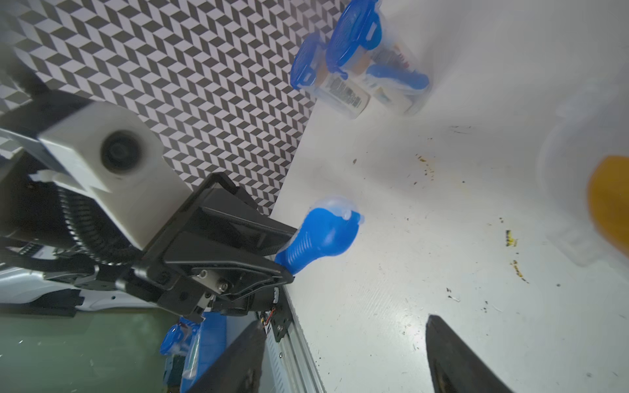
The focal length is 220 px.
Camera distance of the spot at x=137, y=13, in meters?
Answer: 0.447 m
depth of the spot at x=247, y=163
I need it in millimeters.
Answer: 667 mm
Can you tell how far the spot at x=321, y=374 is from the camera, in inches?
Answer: 13.6 in
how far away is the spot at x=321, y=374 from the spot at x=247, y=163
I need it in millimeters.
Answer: 544 mm
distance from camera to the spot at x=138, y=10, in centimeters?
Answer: 44.5 cm
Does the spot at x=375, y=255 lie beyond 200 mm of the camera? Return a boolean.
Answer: true
